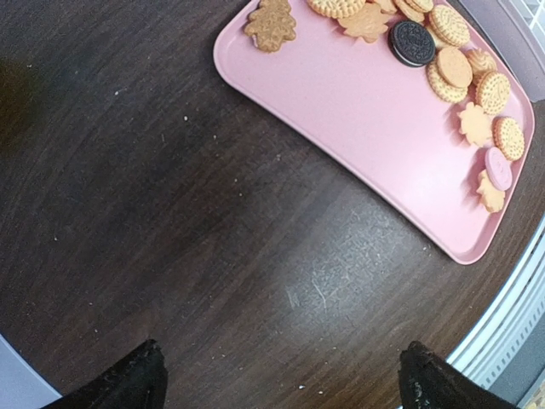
Would a gripper nudging the pink round straight to the image's vertical midline push it right or left? -> Left
To get the pink round out of the picture by the shortest sideways route, do I slide it left or right? -> Right
If you were moving the pink tray @ column 368, row 108 instead, would you move it right or left, as the camera sees it, to put it dead centre? -> Left
